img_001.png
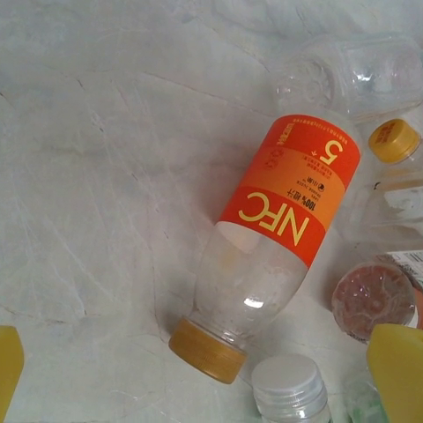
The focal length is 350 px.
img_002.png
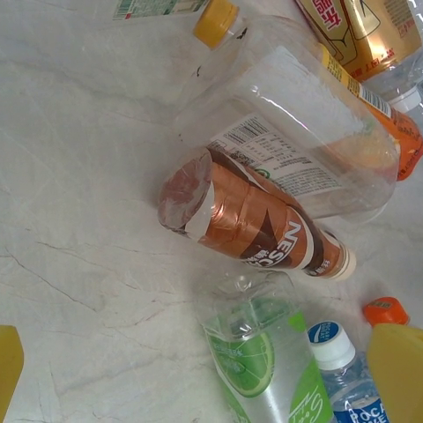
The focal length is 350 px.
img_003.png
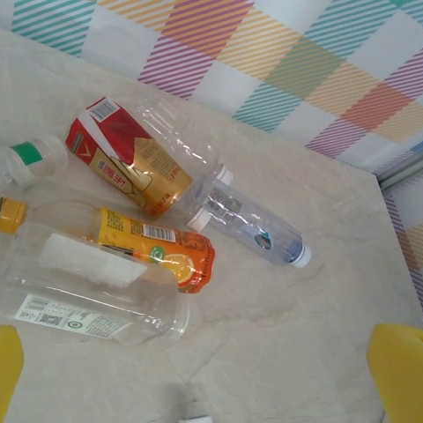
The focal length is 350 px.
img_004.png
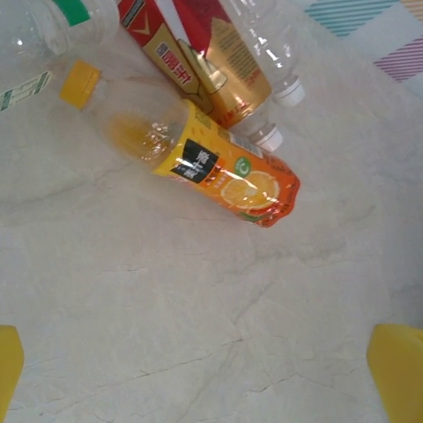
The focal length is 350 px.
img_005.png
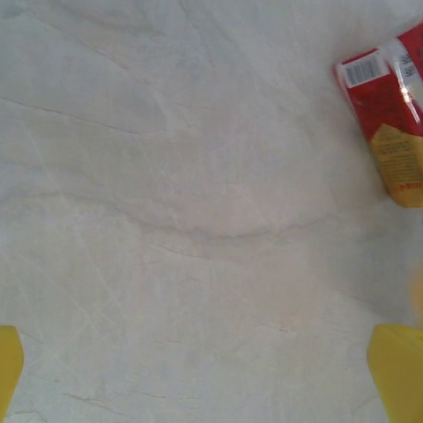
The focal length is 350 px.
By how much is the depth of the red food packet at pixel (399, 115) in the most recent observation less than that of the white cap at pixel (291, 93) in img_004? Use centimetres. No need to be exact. 11
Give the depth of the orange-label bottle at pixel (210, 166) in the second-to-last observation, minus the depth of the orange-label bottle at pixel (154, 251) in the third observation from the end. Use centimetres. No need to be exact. -7
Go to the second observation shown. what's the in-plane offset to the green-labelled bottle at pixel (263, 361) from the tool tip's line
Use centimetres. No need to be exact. 4 to the right, 9 down
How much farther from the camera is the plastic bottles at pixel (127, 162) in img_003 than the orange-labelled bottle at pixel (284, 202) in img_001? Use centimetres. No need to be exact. 19
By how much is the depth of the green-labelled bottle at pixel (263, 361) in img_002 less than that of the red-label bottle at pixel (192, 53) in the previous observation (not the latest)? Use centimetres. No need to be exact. 8
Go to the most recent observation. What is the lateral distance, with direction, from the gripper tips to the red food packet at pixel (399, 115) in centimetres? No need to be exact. 16 to the right
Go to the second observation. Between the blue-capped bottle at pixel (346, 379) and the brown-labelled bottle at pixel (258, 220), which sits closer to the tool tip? brown-labelled bottle
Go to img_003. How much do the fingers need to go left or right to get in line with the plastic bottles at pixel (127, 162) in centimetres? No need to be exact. 7 to the left
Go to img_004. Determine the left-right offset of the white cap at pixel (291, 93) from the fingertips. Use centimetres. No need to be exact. 11 to the right
